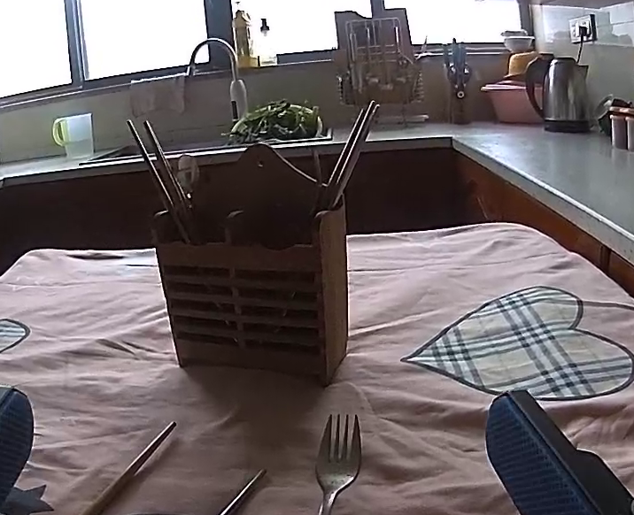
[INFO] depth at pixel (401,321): 53 centimeters
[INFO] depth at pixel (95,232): 162 centimeters
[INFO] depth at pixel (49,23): 212 centimeters
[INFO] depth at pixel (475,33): 208 centimeters
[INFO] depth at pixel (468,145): 132 centimeters
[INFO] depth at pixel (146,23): 213 centimeters
